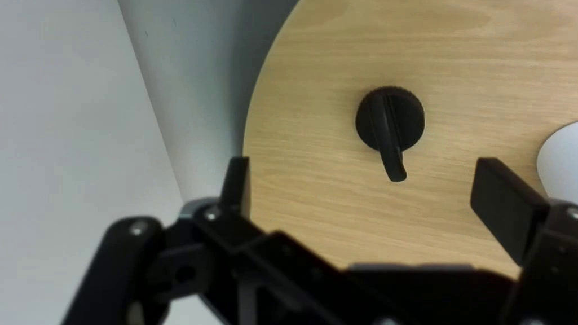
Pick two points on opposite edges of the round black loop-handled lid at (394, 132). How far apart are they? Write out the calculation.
Actual span ≈ 6.5 cm
Edge pixels: (356, 119), (417, 141)
Apparent span = √((417 - 356)² + (141 - 119)²) = 65 px
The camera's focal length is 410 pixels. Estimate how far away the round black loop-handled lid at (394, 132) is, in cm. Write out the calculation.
Depth = focal length · actual span / apparent span = 410 · 6.5 / 65 = 41.0 cm
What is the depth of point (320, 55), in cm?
42.4
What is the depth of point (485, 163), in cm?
15.3
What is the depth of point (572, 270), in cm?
8.8
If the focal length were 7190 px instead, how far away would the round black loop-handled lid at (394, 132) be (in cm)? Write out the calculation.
Depth = focal length · actual span / apparent span = 7190 · 6.5 / 65 = 719.0 cm
